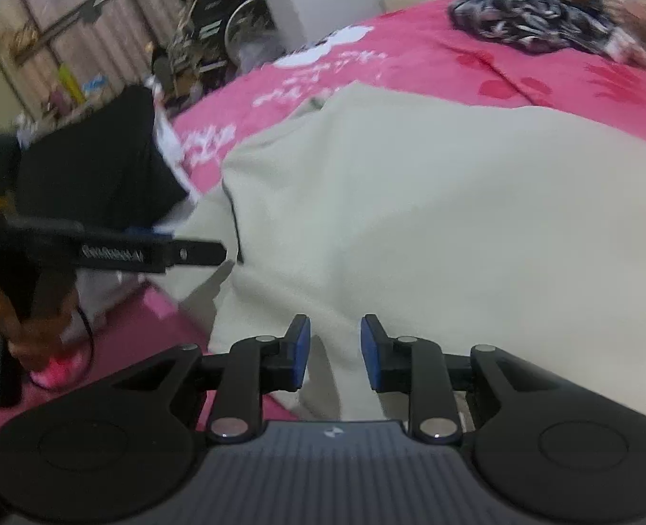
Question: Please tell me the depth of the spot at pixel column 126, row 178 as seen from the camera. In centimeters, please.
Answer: It's about 30cm away.

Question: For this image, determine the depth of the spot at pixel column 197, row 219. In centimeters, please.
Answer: Looks like 29cm.

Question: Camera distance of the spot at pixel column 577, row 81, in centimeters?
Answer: It's about 32cm away.

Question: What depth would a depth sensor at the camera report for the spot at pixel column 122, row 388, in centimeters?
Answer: Roughly 7cm.

